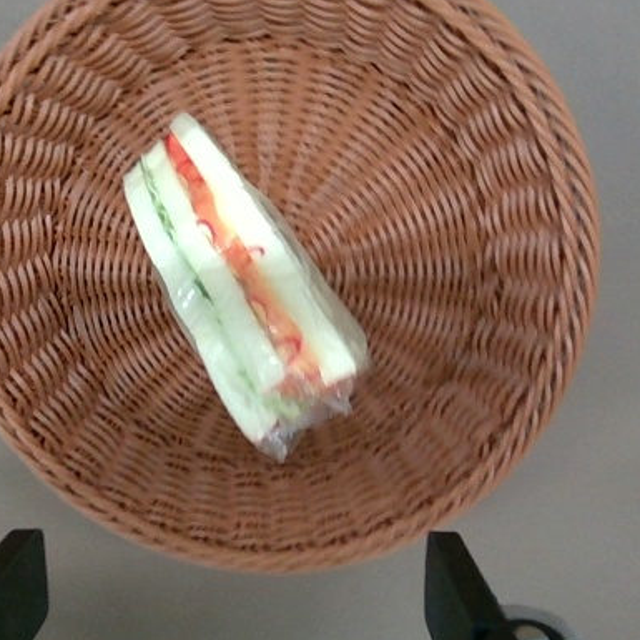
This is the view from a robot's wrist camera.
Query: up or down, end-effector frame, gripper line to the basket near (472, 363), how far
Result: Up 9 millimeters.
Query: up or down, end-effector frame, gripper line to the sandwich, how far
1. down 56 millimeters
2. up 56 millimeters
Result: 2
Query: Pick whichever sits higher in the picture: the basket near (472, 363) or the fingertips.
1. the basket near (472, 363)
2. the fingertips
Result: 1
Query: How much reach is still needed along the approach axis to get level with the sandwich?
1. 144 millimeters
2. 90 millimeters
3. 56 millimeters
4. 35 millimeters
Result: 2
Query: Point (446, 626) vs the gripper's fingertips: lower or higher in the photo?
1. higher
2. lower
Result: 2
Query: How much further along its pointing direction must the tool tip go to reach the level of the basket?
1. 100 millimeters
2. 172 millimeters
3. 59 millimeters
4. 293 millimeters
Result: 2
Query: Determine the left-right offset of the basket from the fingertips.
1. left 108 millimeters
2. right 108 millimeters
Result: 2
